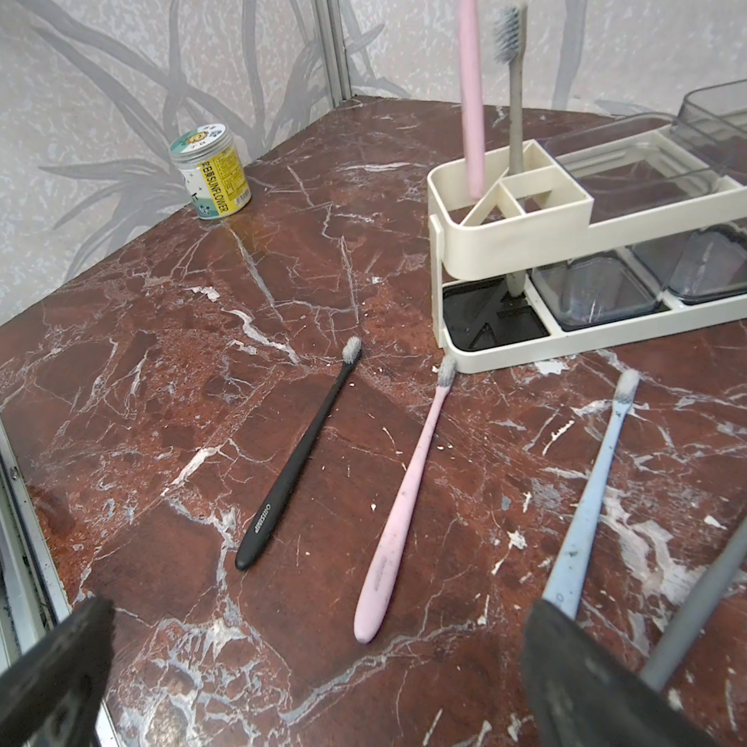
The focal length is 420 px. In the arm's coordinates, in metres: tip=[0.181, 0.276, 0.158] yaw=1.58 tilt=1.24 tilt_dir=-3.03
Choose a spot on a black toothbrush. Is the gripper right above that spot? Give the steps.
Black toothbrush: pixel (267, 517)
Where the gripper would land: (396, 717)
Offset right in the picture ≈ -0.070 m
Offset up in the picture ≈ 0.098 m
Picture right, in the arm's axes = (cos(yaw), sin(yaw)) = (cos(1.58), sin(1.58)) = (-0.009, 1.000)
Picture up, in the arm's axes = (-sin(yaw), cos(yaw)) = (-1.000, -0.009)
Move = offset right * picture right + offset up * picture up = -0.070 * (-0.009, 1.000) + 0.098 * (-1.000, -0.009) = (-0.097, -0.071) m
Target = tip + move = (0.181, 0.276) + (-0.097, -0.071) = (0.084, 0.205) m
Distance to move = sqrt((-0.097)^2 + (-0.071)^2) = 0.120 m
Lined up (within 0.02 m)? 0.120 >= 0.02, so no
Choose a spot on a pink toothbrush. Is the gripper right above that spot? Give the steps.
Pink toothbrush: pixel (387, 558)
Where the gripper would land: (396, 717)
Offset right in the picture ≈ 0.004 m
Offset up in the picture ≈ 0.066 m
Picture right, in the arm's axes = (cos(yaw), sin(yaw)) = (cos(1.58), sin(1.58)) = (-0.009, 1.000)
Picture up, in the arm's axes = (-sin(yaw), cos(yaw)) = (-1.000, -0.009)
Move = offset right * picture right + offset up * picture up = 0.004 * (-0.009, 1.000) + 0.066 * (-1.000, -0.009) = (-0.066, 0.003) m
Target = tip + move = (0.181, 0.276) + (-0.066, 0.003) = (0.115, 0.279) m
Distance to move = sqrt((-0.066)^2 + 0.003^2) = 0.066 m
Lined up (within 0.02 m)? 0.066 >= 0.02, so no
